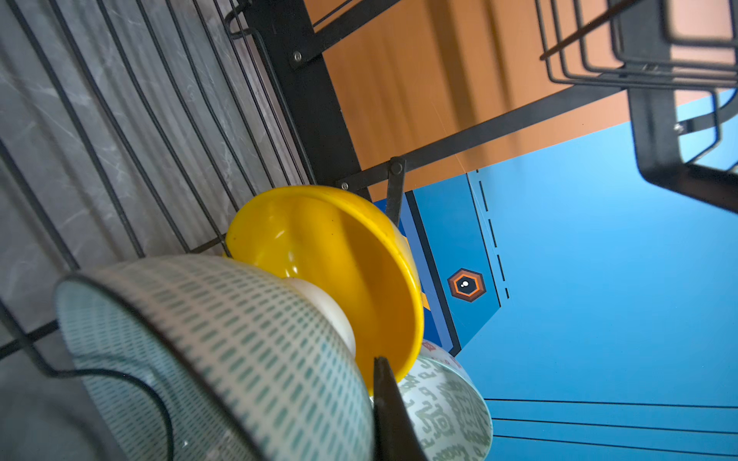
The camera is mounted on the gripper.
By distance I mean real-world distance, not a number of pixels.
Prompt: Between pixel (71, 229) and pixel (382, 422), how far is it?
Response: 13.6 centimeters

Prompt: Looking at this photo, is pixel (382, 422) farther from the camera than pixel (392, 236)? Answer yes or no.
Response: no

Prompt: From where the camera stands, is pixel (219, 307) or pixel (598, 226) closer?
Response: pixel (219, 307)

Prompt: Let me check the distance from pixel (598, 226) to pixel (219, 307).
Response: 35.3 centimeters

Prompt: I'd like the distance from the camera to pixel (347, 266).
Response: 16.2 centimeters

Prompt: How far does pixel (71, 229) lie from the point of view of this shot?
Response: 10.5 centimeters

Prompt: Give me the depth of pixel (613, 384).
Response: 32.0 centimeters

